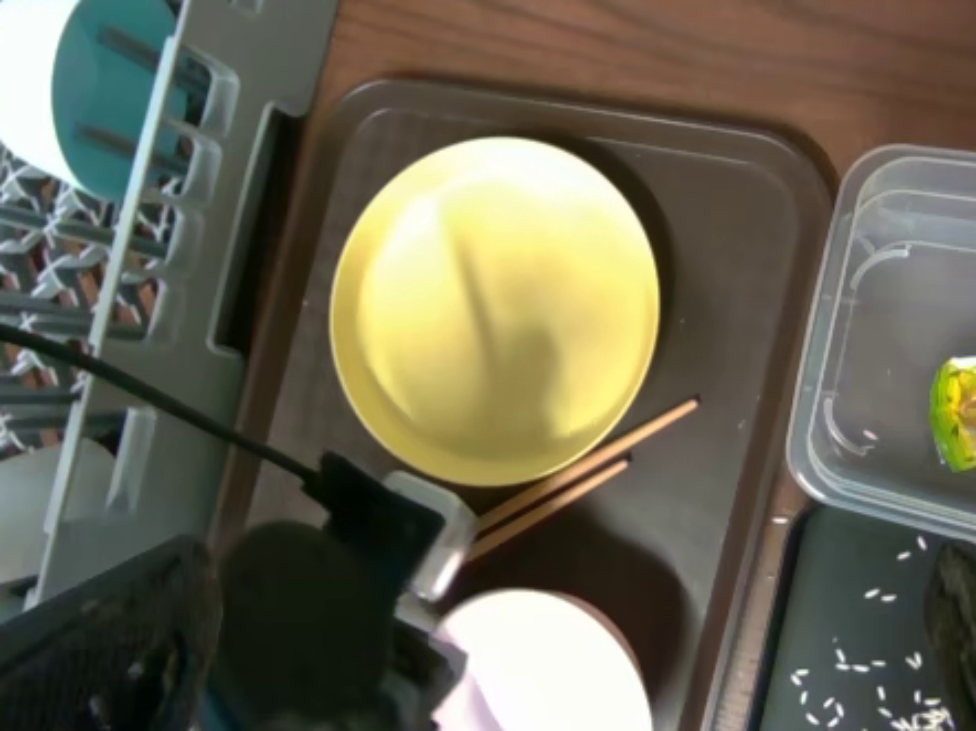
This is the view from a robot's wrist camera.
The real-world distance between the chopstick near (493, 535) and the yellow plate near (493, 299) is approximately 13.0 cm.
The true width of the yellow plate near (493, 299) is 18.7 cm.
